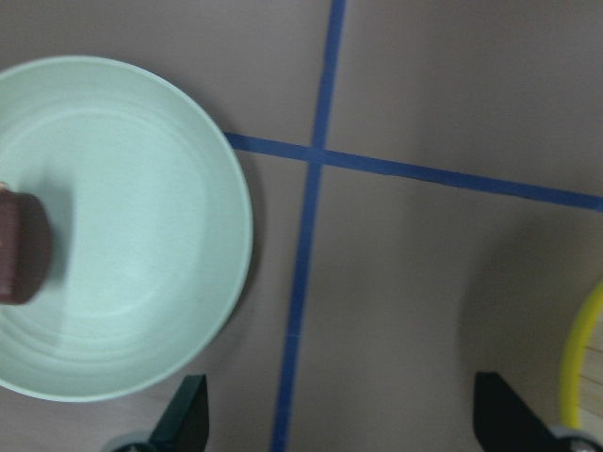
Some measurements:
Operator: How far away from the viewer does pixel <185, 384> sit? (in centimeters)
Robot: Close to 13.8 cm.
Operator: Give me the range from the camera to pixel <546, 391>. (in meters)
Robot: 0.271 m, roughly.
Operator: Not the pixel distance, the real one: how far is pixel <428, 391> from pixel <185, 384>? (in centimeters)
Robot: My estimate is 18.5 cm.
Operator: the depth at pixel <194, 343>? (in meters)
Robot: That's 0.268 m.
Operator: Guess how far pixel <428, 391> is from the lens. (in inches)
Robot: Estimated at 10.7 in.
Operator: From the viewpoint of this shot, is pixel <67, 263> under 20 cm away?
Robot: no
